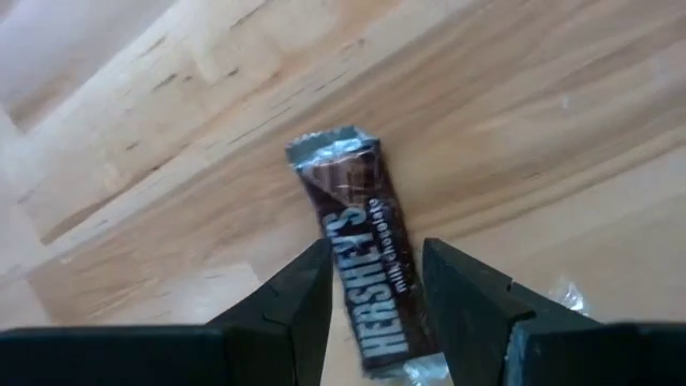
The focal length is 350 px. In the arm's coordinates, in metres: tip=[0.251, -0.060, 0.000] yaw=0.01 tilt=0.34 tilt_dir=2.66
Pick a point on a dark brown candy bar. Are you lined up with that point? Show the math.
Dark brown candy bar: pixel (364, 257)
Spot straight below the gripper: (389, 244)
Offset right in the picture ≈ -0.008 m
Offset up in the picture ≈ -0.005 m
Picture right, in the arm's axes = (cos(yaw), sin(yaw)) = (cos(0.01), sin(0.01)) = (1.000, 0.010)
Picture up, in the arm's axes = (-sin(yaw), cos(yaw)) = (-0.010, 1.000)
Move = offset right * picture right + offset up * picture up = -0.008 * (1.000, 0.010) + (-0.005) * (-0.010, 1.000) = (-0.008, -0.005) m
Goal = tip + move = (0.251, -0.060) + (-0.008, -0.005) = (0.243, -0.065) m
Length of the move = sqrt((-0.008)^2 + (-0.005)^2) = 0.009 m
Lined up (within 0.02 m)? 0.009 < 0.02, so yes
